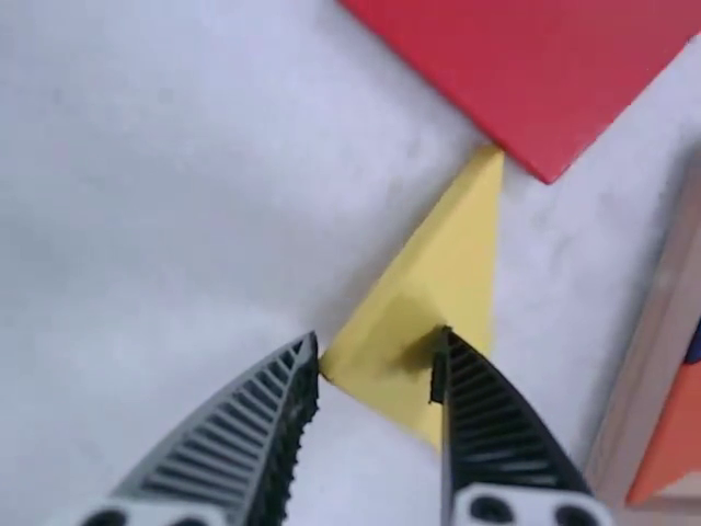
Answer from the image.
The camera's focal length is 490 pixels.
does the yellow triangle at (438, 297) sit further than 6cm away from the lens yes
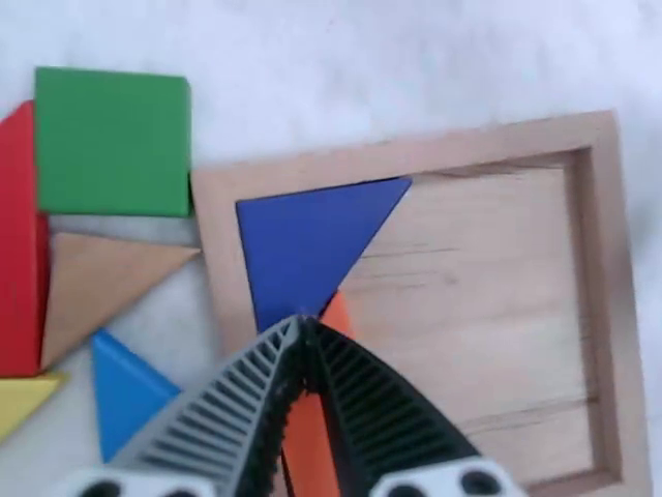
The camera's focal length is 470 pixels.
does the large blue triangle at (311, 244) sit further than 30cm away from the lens no
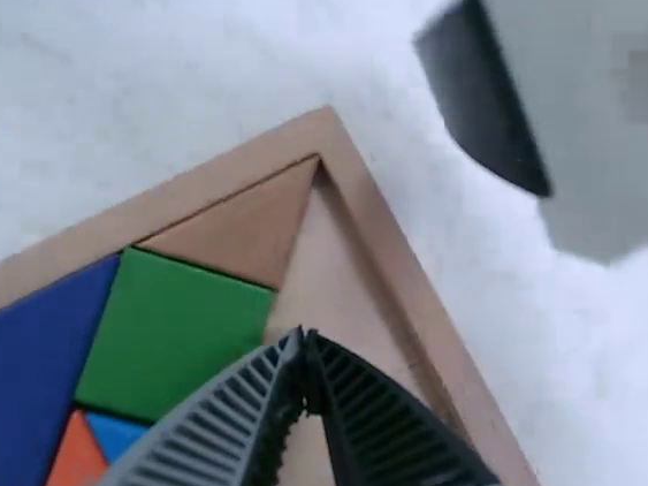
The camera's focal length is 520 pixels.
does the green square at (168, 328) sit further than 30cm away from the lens no
